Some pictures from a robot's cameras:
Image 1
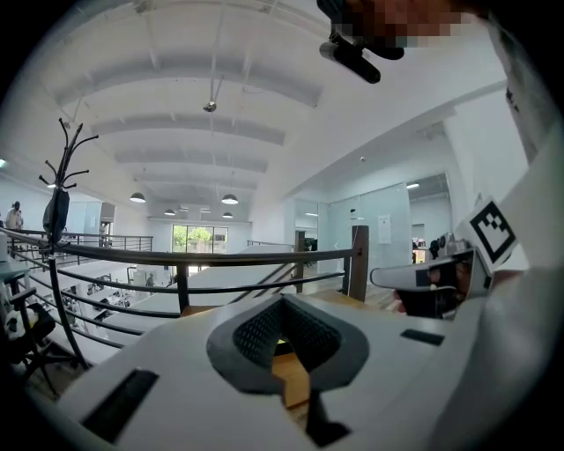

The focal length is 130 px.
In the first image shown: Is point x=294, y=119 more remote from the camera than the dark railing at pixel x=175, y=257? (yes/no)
Yes.

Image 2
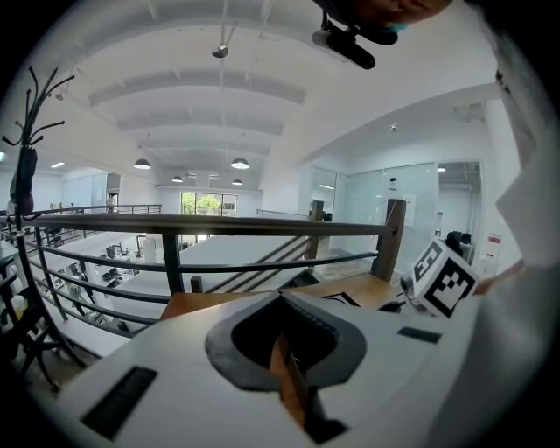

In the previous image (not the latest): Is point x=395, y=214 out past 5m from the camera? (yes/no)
No.

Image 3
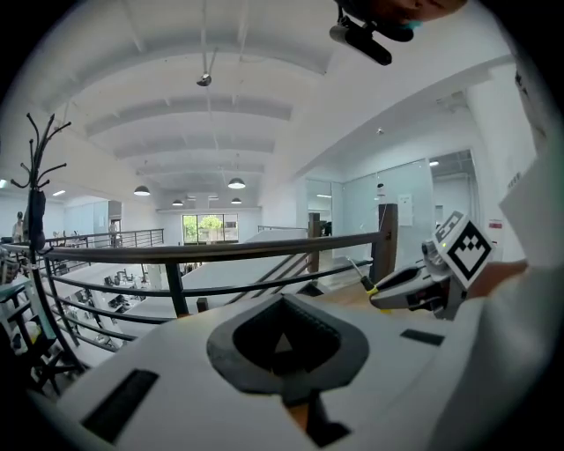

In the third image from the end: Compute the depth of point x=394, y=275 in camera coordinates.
Approximately 0.13m.

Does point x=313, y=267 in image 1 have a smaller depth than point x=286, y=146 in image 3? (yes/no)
No.

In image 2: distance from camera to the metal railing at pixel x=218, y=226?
Approximately 0.52m.

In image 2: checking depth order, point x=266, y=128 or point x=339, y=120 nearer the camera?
Point x=339, y=120.

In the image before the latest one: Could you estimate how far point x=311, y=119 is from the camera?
Approximately 2.28m.

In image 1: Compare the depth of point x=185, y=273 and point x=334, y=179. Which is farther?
Point x=334, y=179.

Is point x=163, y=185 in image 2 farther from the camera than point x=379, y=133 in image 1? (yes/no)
Yes.

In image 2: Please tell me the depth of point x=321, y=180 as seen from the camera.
Approximately 3.87m.

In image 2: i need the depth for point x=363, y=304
Approximately 0.46m.

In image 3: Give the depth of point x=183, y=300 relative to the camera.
Approximately 0.55m.

